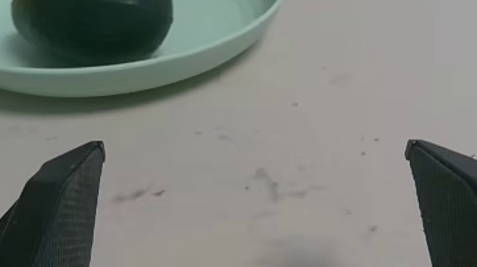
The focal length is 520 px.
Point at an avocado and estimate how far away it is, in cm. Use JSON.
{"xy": [91, 4], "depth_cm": 21.2}
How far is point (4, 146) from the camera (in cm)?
20.6
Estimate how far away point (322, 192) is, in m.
0.181
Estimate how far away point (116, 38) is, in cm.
21.7
